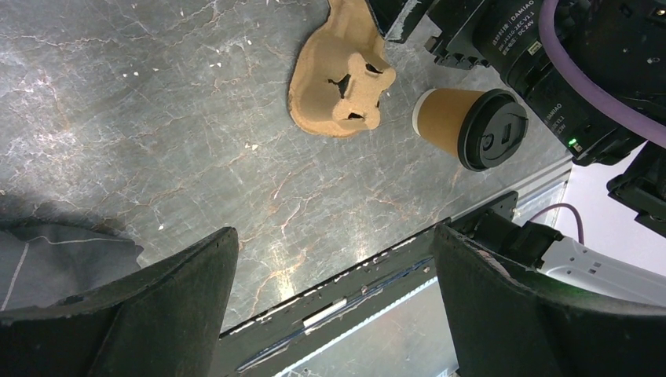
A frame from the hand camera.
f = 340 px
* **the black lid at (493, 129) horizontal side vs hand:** Right
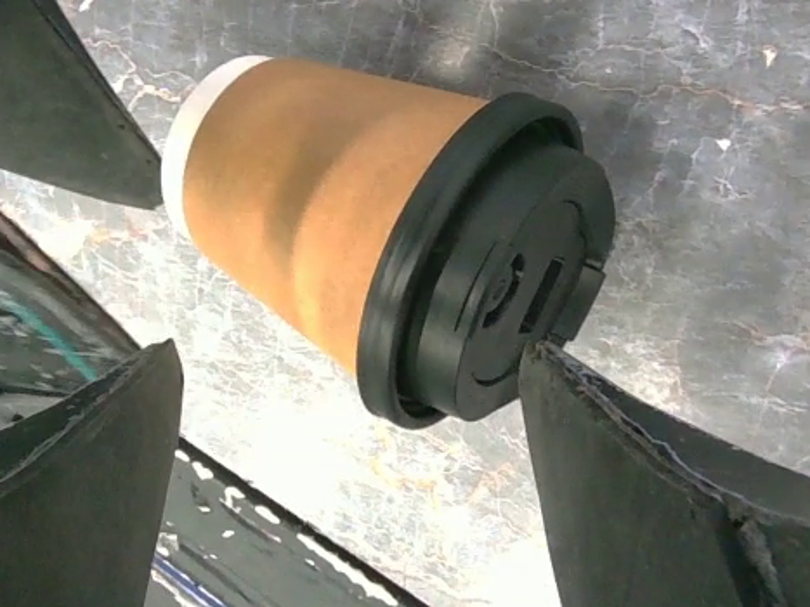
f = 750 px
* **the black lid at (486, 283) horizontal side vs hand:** Right
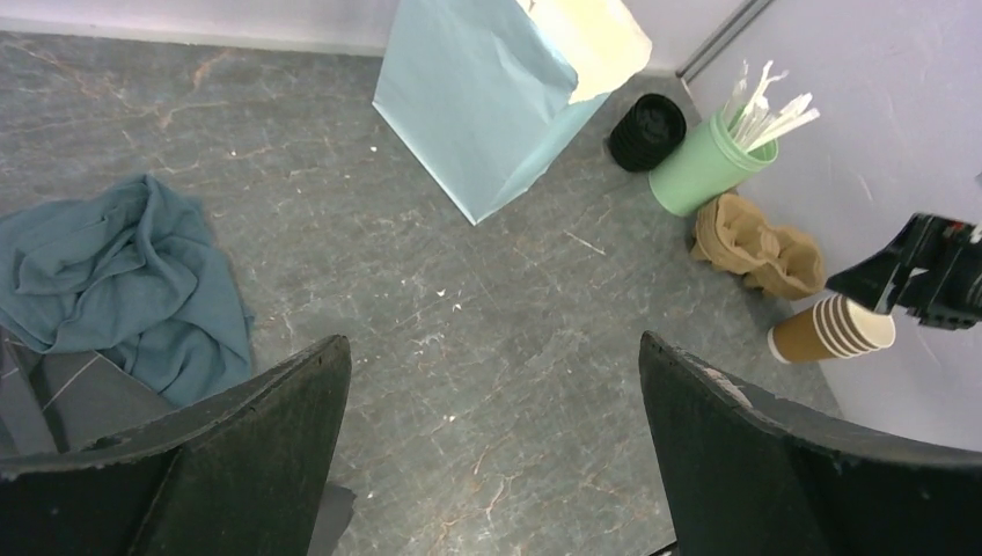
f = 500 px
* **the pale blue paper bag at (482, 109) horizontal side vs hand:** Left
